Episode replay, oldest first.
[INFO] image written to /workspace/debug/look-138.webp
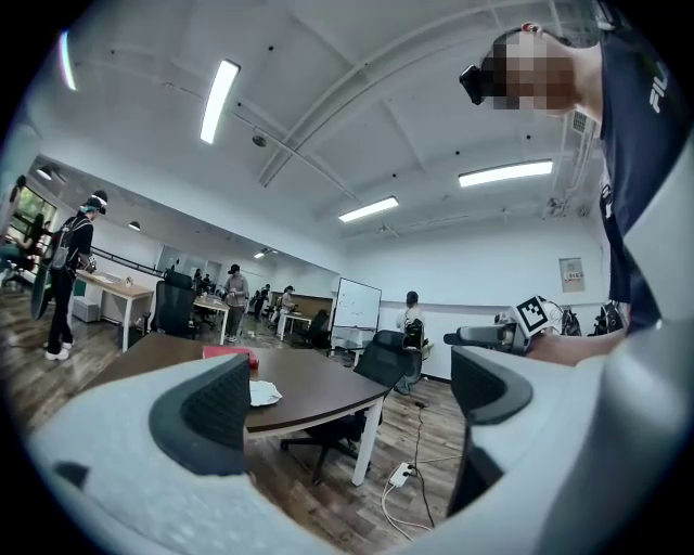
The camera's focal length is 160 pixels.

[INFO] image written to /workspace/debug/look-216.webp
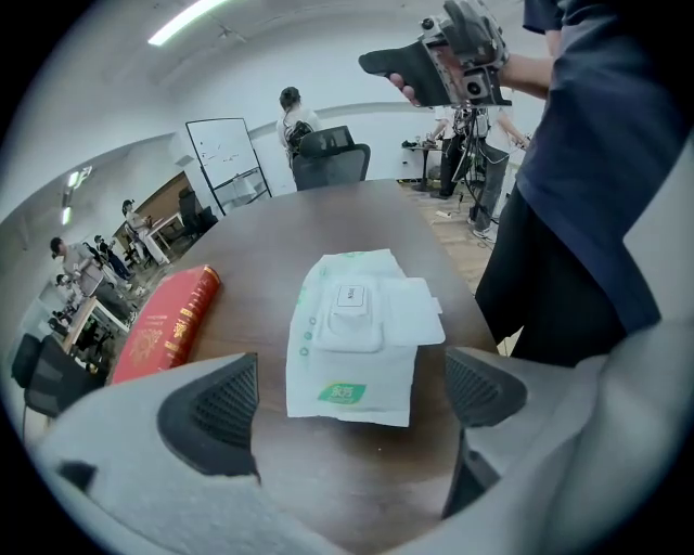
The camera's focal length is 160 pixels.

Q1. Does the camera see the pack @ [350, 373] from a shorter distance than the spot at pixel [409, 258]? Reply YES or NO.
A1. YES

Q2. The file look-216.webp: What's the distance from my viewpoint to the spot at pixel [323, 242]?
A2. 0.34m

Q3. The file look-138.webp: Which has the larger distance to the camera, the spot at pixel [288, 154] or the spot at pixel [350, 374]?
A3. the spot at pixel [288, 154]

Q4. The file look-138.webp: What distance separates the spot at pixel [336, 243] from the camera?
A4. 4.73m

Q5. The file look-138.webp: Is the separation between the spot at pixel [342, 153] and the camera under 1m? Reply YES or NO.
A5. NO

